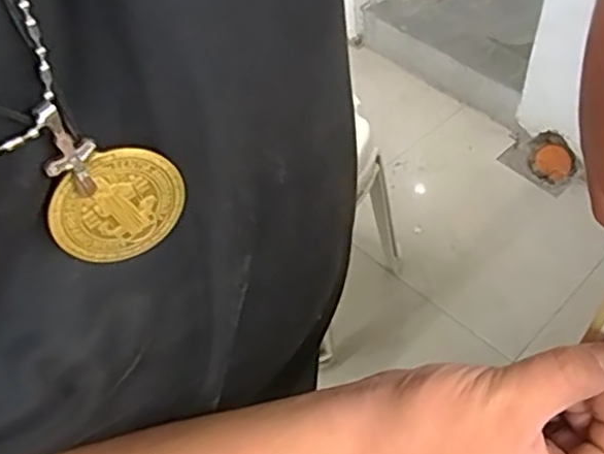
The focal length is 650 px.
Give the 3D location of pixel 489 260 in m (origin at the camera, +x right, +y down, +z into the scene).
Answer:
(0.466, 0.082, 1.534)

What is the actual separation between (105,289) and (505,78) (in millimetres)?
1653

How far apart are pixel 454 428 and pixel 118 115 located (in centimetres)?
17.1

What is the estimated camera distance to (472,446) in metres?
0.26

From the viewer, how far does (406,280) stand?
4.842 ft

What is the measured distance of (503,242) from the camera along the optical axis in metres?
1.56

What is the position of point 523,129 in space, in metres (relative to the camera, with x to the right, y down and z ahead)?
(0.623, -0.274, 1.728)

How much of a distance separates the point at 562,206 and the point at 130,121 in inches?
60.41

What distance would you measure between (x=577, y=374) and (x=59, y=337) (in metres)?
0.20

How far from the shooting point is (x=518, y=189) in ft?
5.41

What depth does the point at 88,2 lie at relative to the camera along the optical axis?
0.650 ft

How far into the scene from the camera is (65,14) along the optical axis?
197 mm

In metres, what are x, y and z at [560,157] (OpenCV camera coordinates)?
(0.717, -0.195, 1.688)

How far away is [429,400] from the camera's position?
0.872 ft

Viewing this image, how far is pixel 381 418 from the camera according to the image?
0.894 feet

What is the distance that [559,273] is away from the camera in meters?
1.46
